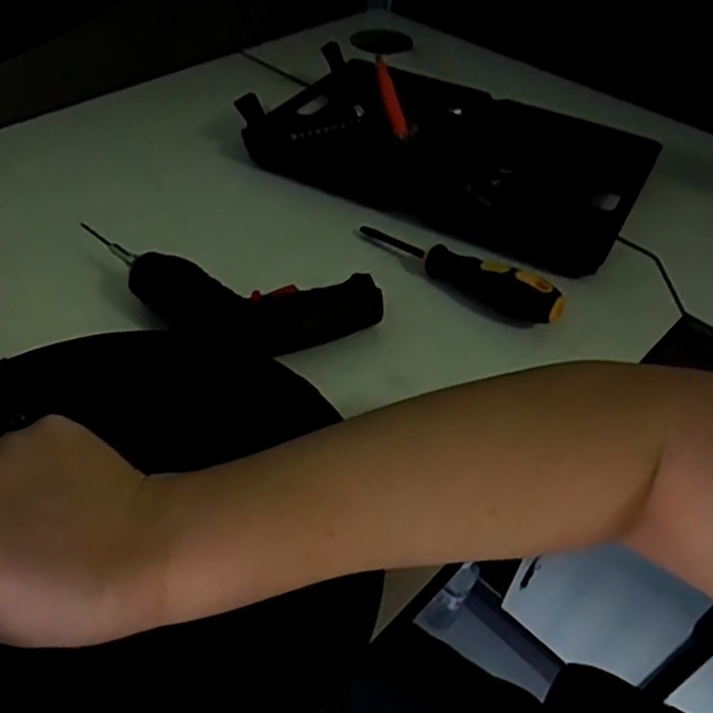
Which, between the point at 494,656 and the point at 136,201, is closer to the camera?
the point at 136,201

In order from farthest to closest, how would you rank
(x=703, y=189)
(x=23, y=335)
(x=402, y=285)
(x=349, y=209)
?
(x=703, y=189)
(x=349, y=209)
(x=402, y=285)
(x=23, y=335)

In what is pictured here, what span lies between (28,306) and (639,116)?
629mm

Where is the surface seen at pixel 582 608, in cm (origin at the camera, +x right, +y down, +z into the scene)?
(31.7, 35.3, 89.0)

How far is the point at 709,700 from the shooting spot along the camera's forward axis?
0.57 meters

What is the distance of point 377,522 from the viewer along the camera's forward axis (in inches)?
9.11

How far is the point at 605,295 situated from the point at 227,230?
313 millimetres

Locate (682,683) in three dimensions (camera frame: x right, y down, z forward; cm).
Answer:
(29.9, 30.0, 58.3)

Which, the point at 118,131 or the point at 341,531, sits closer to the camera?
the point at 341,531

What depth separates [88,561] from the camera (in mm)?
214

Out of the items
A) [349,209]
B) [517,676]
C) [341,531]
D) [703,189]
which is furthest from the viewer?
[517,676]

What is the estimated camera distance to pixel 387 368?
42.8 centimetres

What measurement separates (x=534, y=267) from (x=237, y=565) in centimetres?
35.9

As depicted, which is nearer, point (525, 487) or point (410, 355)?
point (525, 487)

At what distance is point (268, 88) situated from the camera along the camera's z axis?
70.6cm

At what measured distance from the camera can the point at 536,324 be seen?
0.45m

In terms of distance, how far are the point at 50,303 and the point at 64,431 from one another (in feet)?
0.80

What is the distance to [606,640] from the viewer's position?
88.2 cm

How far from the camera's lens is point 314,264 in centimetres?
51.1

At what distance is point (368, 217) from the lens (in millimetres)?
533

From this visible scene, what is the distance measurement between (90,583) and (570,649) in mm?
879

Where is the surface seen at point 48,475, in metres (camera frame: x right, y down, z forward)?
(-0.105, 0.041, 0.217)

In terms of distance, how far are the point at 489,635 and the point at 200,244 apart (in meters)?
0.81
